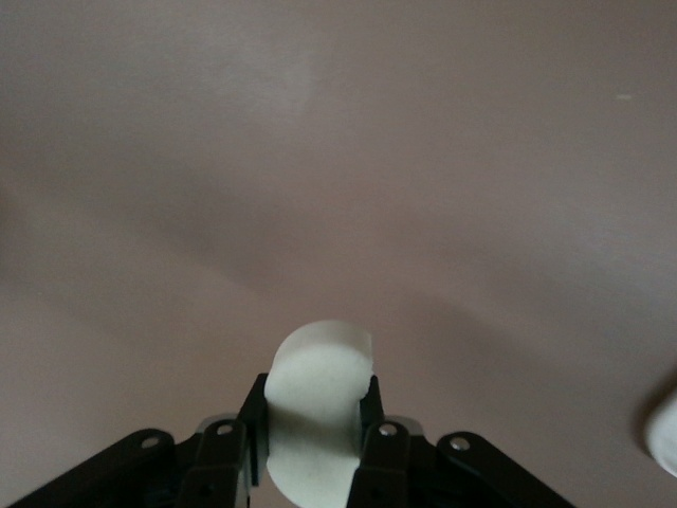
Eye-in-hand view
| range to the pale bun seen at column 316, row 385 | 14.0 cm |
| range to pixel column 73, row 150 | 32.9 cm |
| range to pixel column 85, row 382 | 38.0 cm |
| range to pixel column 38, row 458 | 41.0 cm |
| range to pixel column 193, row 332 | 35.0 cm |
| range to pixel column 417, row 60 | 27.6 cm |
